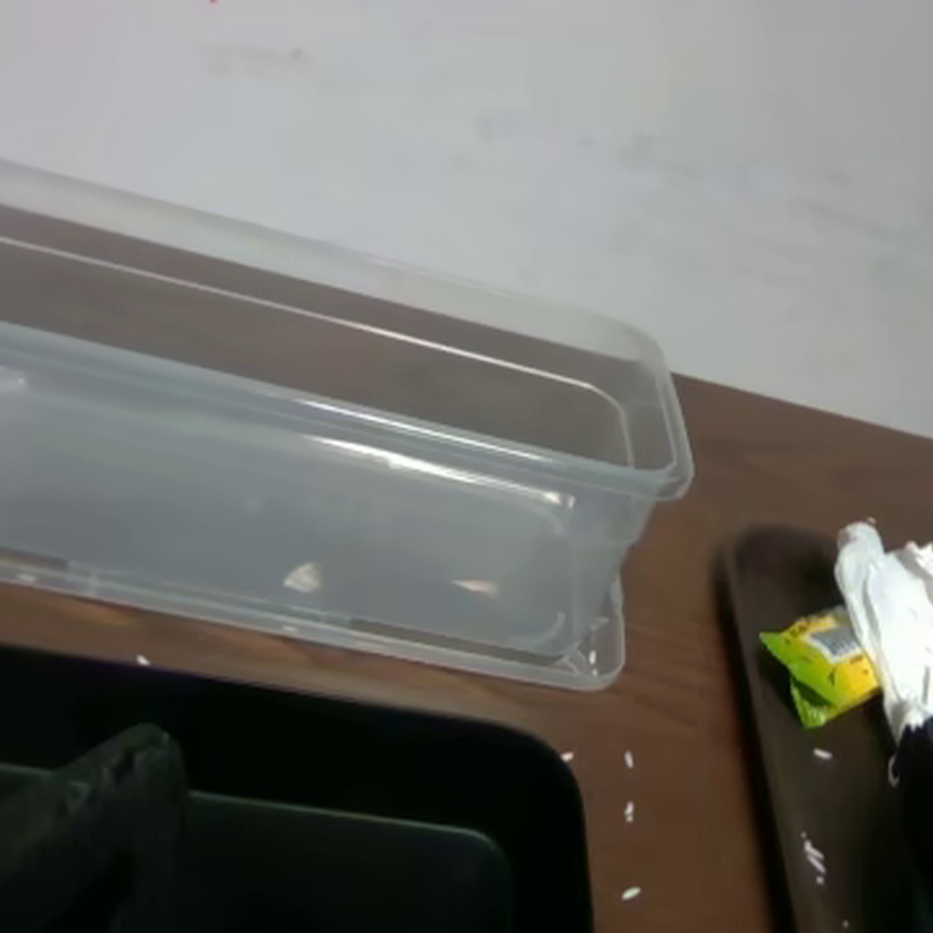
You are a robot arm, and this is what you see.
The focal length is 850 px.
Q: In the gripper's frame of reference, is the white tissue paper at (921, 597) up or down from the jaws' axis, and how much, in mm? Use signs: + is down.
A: +141
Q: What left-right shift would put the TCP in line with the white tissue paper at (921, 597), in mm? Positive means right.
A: +169
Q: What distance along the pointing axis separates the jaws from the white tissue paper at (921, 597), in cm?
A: 24
